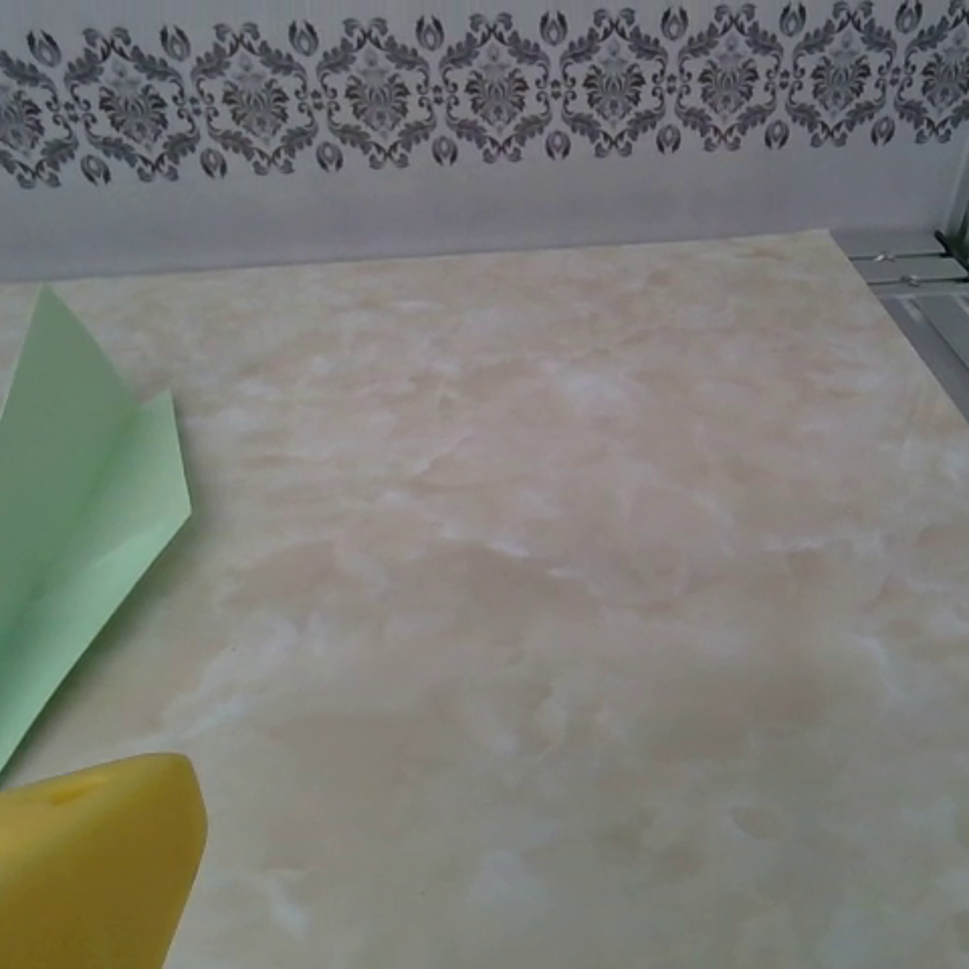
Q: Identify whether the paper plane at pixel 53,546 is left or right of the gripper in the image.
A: Relative to my fingers, the paper plane at pixel 53,546 is on my left.
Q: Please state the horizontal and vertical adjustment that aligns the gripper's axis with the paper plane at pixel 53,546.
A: Aligning the claw with the paper plane at pixel 53,546 in the tool frame takes 168 mm to the left and 50 mm down.
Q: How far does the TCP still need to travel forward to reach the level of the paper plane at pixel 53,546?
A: The remaining forward travel before the fingers are even with the paper plane at pixel 53,546 is 147 mm.
